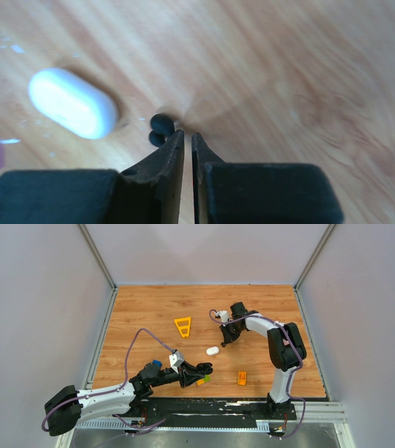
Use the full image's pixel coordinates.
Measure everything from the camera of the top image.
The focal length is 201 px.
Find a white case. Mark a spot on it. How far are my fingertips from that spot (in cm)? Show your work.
Where the fingertips would meet: pixel (187, 135), depth ≈ 14.9 cm
White case: pixel (72, 102), depth ≈ 13.7 cm
Ahead = object depth - fingertip depth = 13.7 - 14.9 = -1.2 cm
Right of the fingertips ≈ -7.9 cm
Down from the fingertips ≈ -2.4 cm
Total distance = √(ahead² + right² + down²) = √((-1.2)² + (-7.9)² + (-2.4)²) = 8.3 cm
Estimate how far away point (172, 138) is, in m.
0.126
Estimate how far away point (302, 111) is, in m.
0.128
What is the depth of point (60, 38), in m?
0.148
